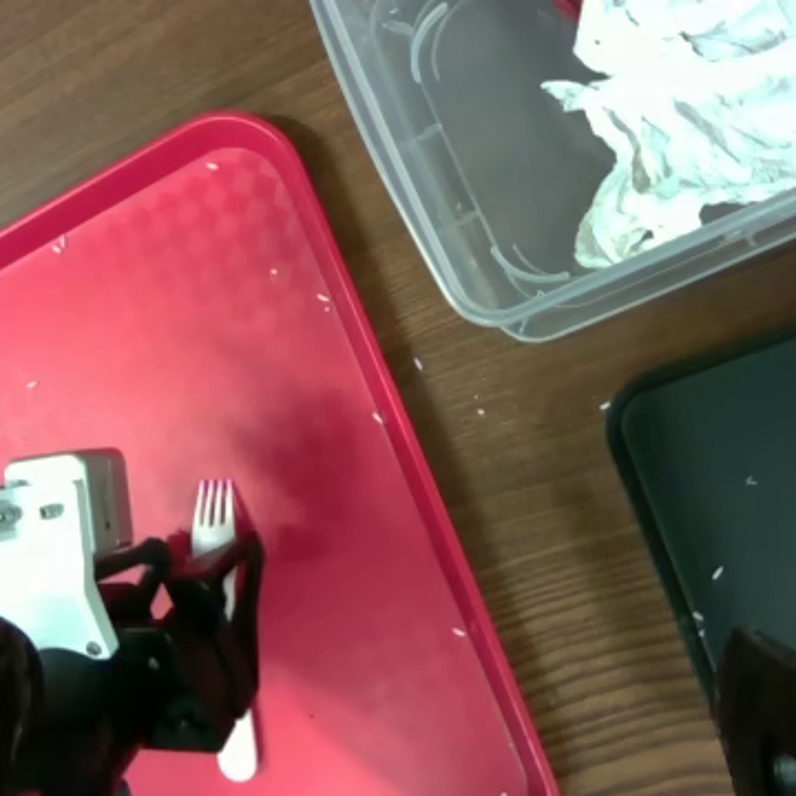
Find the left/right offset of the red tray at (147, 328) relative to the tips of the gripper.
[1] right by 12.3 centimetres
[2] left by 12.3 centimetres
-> 2
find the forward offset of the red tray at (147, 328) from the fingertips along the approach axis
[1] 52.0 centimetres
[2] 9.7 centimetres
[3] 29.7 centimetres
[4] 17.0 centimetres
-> 3
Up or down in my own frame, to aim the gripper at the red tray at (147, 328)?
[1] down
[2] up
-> 1
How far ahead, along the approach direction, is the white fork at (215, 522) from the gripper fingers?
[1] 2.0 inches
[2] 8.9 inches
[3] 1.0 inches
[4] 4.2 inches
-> 2
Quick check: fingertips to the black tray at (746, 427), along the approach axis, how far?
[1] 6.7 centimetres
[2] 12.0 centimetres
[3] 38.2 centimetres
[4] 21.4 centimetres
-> 4
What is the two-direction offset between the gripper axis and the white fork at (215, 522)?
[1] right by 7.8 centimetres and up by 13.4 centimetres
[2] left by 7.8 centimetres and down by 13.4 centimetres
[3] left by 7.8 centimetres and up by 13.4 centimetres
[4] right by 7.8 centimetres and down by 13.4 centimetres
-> 2
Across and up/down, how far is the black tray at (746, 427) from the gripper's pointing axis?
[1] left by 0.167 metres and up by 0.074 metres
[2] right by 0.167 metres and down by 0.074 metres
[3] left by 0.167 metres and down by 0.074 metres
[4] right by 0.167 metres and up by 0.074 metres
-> 2
